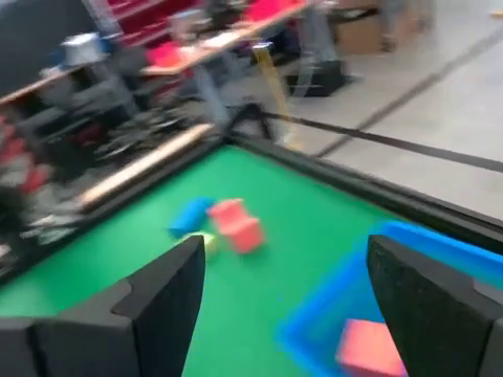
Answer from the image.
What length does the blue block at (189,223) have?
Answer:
roughly 6.4 centimeters
